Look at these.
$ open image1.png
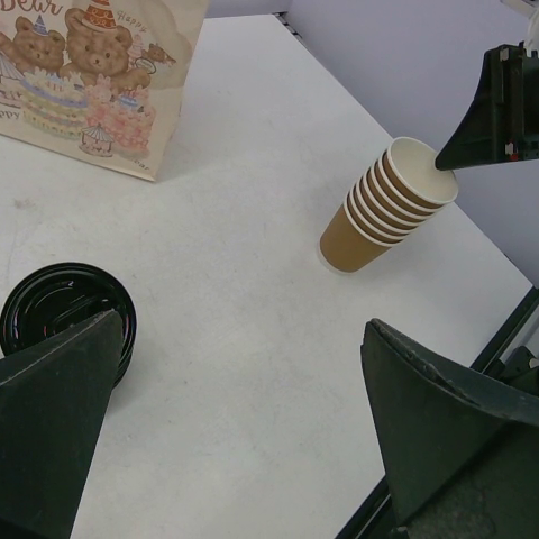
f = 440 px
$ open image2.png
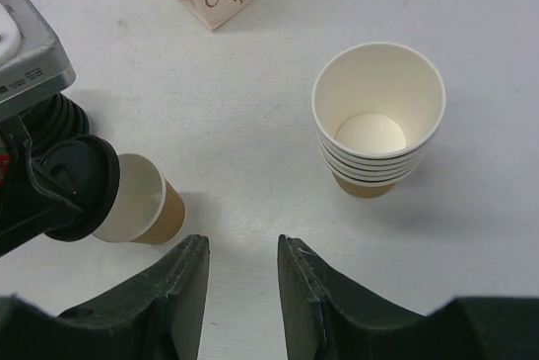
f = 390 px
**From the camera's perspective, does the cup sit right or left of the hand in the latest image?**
left

